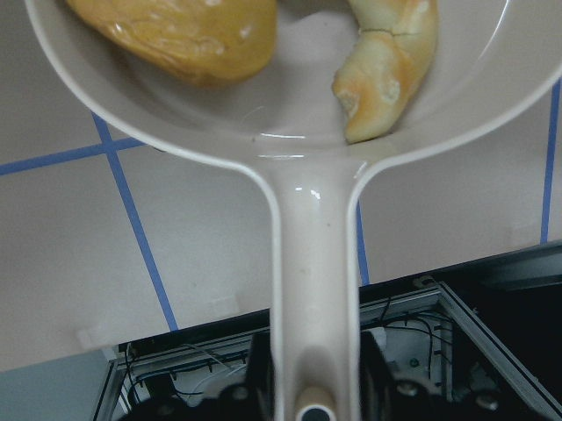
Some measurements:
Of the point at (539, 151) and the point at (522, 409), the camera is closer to the point at (522, 409).
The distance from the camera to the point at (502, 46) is 17 centimetres.
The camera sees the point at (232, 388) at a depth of 11 centimetres.
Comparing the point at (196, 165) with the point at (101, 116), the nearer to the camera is the point at (101, 116).
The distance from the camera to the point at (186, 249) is 45 centimetres.
